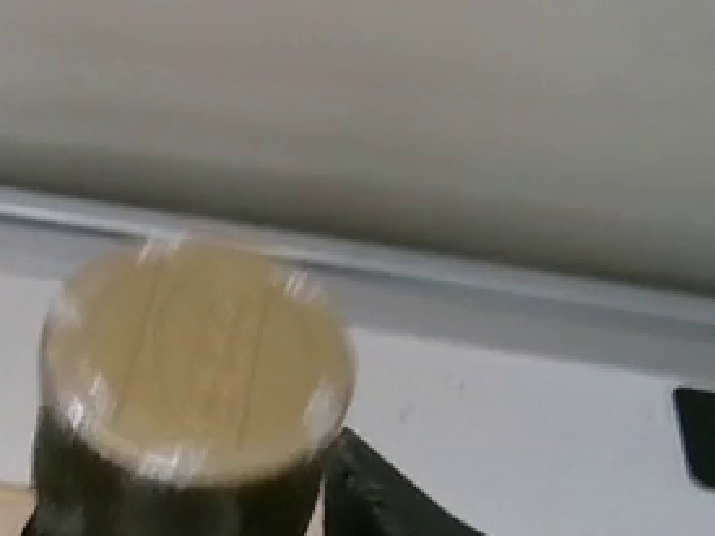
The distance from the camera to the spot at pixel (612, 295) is 34.7 cm.
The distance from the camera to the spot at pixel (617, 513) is 27.4 cm.
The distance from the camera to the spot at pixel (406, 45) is 31.0 cm.
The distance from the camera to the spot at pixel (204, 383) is 8.4 cm.
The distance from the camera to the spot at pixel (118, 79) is 31.6 cm.
